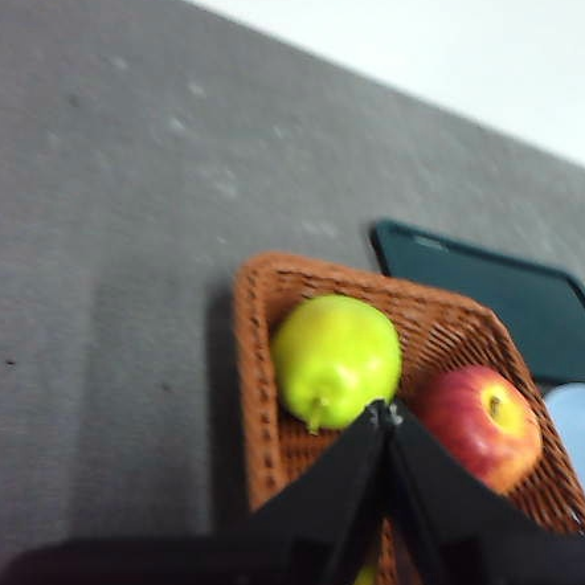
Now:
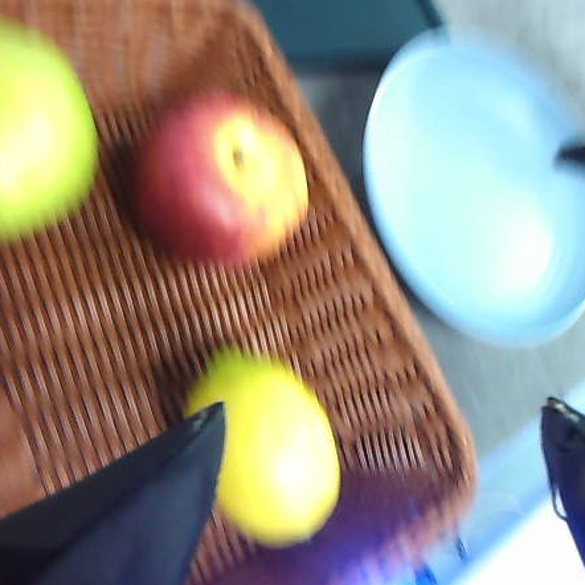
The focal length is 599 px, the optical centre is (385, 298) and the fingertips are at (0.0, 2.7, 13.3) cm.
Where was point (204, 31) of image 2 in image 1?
[468, 325]
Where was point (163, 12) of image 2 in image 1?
[444, 309]
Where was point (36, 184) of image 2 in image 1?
[368, 392]
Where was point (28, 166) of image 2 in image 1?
[367, 377]
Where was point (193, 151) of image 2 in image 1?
[467, 393]
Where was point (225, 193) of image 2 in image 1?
[486, 427]
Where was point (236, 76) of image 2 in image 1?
[486, 357]
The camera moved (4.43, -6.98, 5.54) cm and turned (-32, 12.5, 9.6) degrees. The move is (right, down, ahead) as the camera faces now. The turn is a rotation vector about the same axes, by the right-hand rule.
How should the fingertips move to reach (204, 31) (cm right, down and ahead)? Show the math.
Same point in image 1: (468, 325)
Lens distortion: small
Without the rotation = (468, 325) rotated by (32, -12.5, -9.6) degrees = (308, -44)
Parallax in x = 308 − 204 = 104 px
Pixels from centre = 308 − 385 = -77 px
Depth = (focal length × move right − pixels from centre × move ahead) ÷ parallax = (599 × 4.43 − (-77) × 5.54) ÷ 104 = (2653.57 − (-426.58)) ÷ 104 = 3080.15 ÷ 104 = 29.6 cm
Right of the camera = (x − centre x) × depth ÷ focal length = (204 − 385) × 29.6 ÷ 599 = -8.9 cm
Down from the camera = (y − centre y) × depth ÷ focal length = (31 − 298) × 29.6 ÷ 599 = -13.2 cm
Offset = (right, down, depth) − fingertips = (-8.9, -13.2, 29.6) − (0.0, 2.7, 13.3) = (-8.9, -15.9, 16.3) cm
If I closed now, would that point be between the fingertips? no
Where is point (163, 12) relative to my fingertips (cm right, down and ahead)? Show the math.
Same point in image 1: (444, 309)
Lens distortion: small
Without the rotation = (444, 309) rotated by (32, -12.5, -9.6) degrees = (277, -62)
Parallax in x = 277 − 163 = 114 px
Pixels from centre = 277 − 385 = -108 px
Depth = (focal length × move right − pixels from centre × move ahead) ÷ parallax = (599 × 4.43 − (-108) × 5.54) ÷ 114 = (2653.57 − (-598.32)) ÷ 114 = 3251.89 ÷ 114 = 28.5 cm
Right of the camera = (x − centre x) × depth ÷ focal length = (163 − 385) × 28.5 ÷ 599 = -10.6 cm
Down from the camera = (y − centre y) × depth ÷ focal length = (12 − 298) × 28.5 ÷ 599 = -13.6 cm
Offset = (right, down, depth) − fingertips = (-10.6, -13.6, 28.5) − (0.0, 2.7, 13.3) = (-10.6, -16.3, 15.2) cm
If I closed now, would that point be between the fingertips? no
